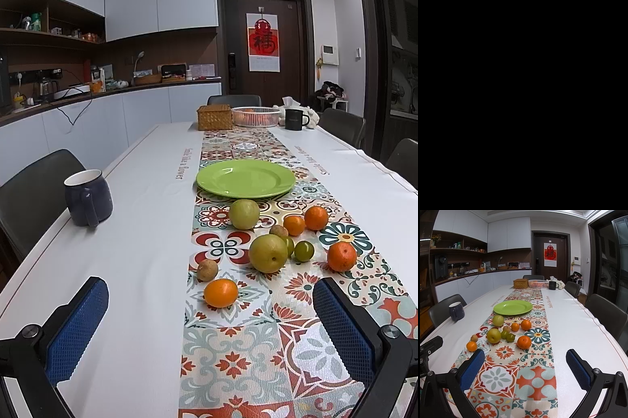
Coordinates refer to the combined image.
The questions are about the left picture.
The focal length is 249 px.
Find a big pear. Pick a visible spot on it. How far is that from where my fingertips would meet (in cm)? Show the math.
Where the fingertips would meet: pixel (209, 273), depth: about 13.1 cm
Big pear: pixel (269, 253), depth: about 28.5 cm
Forward = object depth - fingertip depth = 28.5 - 13.1 = 15.4 cm
Right of the fingertips: about 6.9 cm
Down from the fingertips: about 1.8 cm
Straight-line distance = sqrt(forward^2 + right^2 + down^2) = sqrt(15.4^2 + 6.9^2 + 1.8^2) = 17.0 cm
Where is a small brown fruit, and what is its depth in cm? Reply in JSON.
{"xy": [207, 271], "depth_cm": 29.1}
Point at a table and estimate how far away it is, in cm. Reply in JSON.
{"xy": [141, 250], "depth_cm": 36.2}
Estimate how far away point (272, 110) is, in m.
1.218
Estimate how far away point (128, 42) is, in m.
1.929
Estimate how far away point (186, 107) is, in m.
2.050
